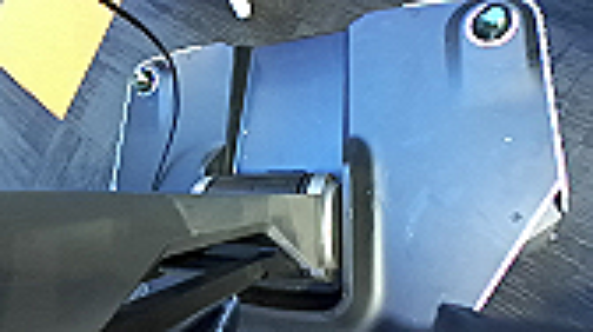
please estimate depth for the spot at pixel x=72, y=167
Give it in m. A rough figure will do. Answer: 1.02
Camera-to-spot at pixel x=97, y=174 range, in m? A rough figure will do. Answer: 0.98
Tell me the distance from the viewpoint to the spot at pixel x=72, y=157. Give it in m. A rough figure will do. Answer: 1.02
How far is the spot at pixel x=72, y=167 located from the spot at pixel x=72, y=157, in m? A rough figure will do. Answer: 0.04
